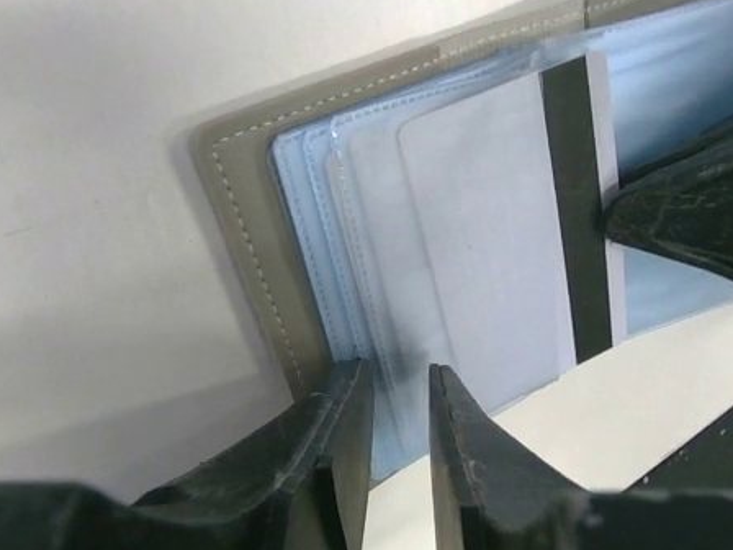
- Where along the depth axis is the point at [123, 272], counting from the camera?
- ~4.9 inches
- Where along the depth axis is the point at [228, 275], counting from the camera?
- ~5.4 inches
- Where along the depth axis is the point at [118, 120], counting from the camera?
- ~4.6 inches
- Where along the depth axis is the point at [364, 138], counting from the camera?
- ~5.2 inches
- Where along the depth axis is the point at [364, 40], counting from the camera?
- ~5.4 inches
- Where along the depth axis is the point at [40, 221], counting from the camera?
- ~4.5 inches
